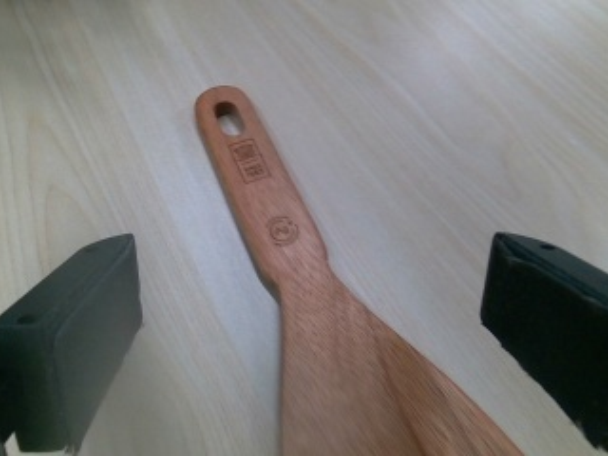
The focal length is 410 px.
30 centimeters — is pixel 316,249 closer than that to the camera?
yes
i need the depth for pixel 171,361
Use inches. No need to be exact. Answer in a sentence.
Pixel 171,361 lies at roughly 5 inches from the camera.
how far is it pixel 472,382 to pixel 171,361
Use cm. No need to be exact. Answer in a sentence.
The straight-line distance between pixel 472,382 and pixel 171,361 is 10 centimeters.
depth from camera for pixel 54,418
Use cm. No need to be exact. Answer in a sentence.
The distance from the camera to pixel 54,418 is 6 centimeters.
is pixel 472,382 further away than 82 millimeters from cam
yes
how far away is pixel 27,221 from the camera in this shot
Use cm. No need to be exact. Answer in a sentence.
In this image, the depth of pixel 27,221 is roughly 15 centimeters.
